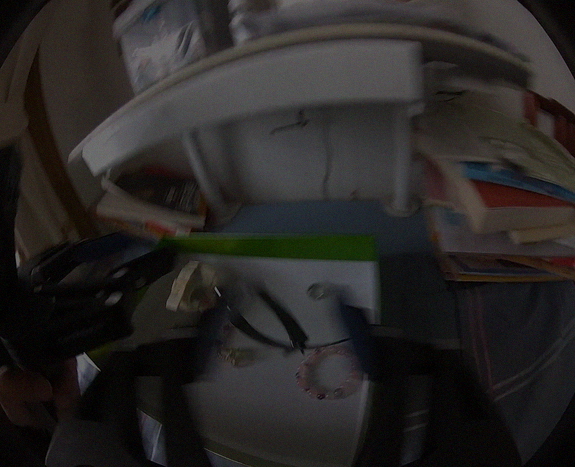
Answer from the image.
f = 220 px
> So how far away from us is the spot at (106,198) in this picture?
approx. 31.4 centimetres
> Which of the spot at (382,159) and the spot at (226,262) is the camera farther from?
the spot at (382,159)
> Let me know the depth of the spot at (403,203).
approx. 32.6 centimetres
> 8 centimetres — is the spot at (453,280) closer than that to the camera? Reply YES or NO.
NO
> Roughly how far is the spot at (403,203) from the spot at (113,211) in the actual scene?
approx. 50.8 centimetres
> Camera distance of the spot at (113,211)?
approx. 31.2 centimetres
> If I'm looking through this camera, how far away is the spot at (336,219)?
approx. 37.2 centimetres
